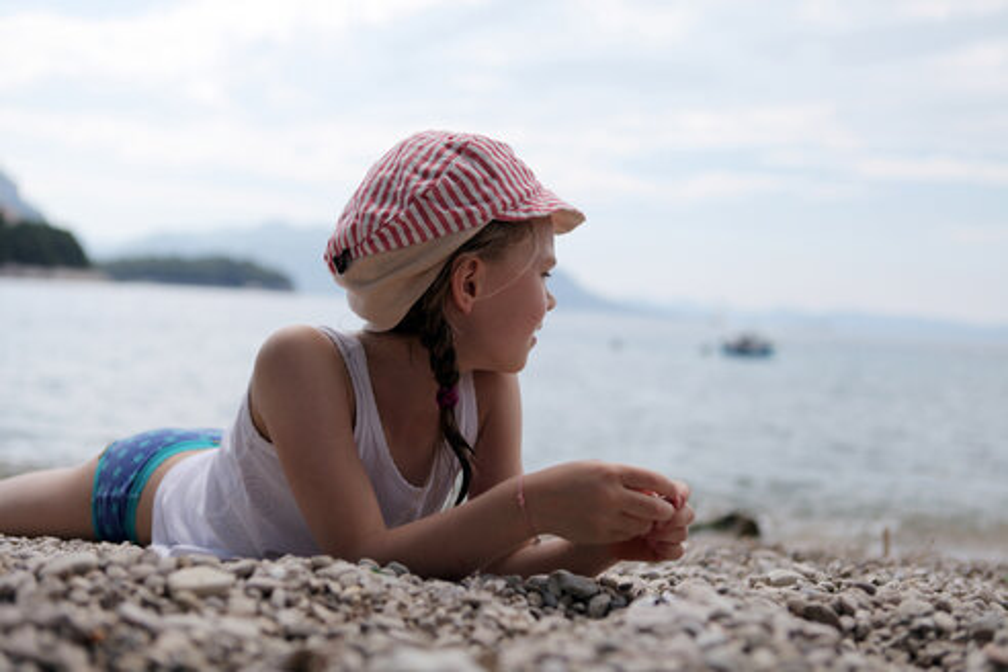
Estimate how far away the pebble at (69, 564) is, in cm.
230.1
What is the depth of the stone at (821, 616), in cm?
268.0
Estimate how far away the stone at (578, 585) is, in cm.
276.6
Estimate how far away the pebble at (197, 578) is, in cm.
228.3
